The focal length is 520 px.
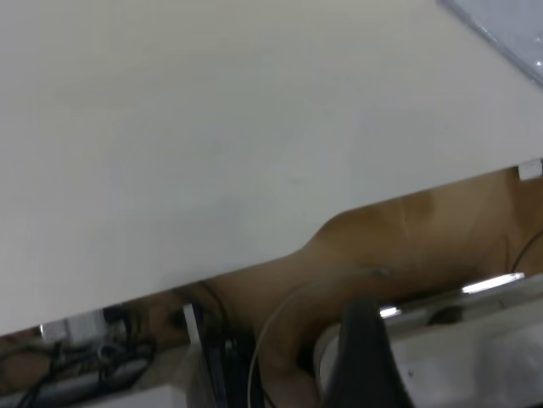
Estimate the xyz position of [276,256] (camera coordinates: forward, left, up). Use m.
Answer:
(0.461, 0.001, -0.041)

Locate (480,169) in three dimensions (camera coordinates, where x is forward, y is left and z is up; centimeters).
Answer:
(48.1, -18.7, 3.7)

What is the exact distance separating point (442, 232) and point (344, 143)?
694mm

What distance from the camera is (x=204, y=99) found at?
1.533 ft

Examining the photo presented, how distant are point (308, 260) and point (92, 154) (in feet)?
2.20

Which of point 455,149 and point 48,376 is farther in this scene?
point 48,376

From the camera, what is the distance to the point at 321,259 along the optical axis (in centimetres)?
107.2

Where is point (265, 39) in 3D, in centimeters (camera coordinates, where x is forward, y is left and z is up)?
(47.5, 1.1, 15.5)

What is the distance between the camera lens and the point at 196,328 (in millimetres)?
1027

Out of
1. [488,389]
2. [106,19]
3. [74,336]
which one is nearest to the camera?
[106,19]

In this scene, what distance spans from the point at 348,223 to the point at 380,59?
626 millimetres

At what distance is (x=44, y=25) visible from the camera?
0.46 meters

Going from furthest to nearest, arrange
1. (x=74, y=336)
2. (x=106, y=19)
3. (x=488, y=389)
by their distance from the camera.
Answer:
(x=74, y=336) > (x=488, y=389) > (x=106, y=19)

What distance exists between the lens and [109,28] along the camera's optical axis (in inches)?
18.22

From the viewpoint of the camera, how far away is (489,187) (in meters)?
1.12

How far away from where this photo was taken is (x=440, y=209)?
1107 mm

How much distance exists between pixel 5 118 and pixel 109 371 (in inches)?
25.38

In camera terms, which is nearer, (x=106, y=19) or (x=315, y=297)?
(x=106, y=19)

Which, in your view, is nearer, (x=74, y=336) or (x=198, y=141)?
(x=198, y=141)

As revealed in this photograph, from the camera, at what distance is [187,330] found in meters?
1.03

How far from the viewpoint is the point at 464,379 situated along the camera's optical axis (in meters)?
0.62

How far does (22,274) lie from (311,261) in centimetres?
69.0

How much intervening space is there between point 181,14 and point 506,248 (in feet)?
2.91
